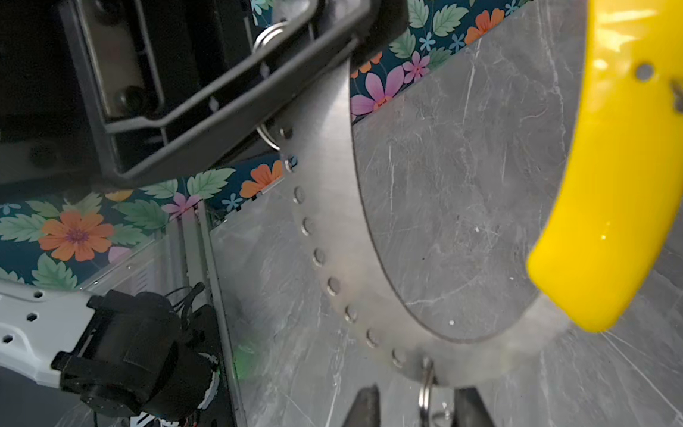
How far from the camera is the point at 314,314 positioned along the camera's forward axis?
0.484m

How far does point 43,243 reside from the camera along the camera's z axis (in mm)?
680

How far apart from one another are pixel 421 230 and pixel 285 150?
386 millimetres

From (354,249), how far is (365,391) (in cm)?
3.0

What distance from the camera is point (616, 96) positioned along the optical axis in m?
0.052

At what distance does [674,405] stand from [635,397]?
26 mm

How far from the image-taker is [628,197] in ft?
0.180

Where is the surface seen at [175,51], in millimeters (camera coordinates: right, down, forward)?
(-42, -41, 112)

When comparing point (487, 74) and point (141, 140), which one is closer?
point (141, 140)

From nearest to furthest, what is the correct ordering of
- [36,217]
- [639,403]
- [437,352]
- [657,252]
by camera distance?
[657,252] < [437,352] < [639,403] < [36,217]

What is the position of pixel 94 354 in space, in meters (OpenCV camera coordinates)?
(-0.196, 0.105, 0.383)

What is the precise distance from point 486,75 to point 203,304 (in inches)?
19.86

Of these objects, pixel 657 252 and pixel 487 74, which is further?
pixel 487 74

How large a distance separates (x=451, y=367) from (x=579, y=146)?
0.054 metres

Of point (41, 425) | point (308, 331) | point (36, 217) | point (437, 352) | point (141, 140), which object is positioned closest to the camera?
point (437, 352)

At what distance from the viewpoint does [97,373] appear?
374 millimetres

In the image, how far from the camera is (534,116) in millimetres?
493

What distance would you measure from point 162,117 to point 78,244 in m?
0.686

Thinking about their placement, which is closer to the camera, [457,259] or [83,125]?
[83,125]

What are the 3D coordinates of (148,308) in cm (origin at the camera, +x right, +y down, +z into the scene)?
(-17.1, 7.9, 41.7)

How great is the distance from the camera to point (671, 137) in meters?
0.050

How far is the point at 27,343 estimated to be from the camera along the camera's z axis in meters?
0.369

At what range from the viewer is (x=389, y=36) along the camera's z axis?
9.4cm
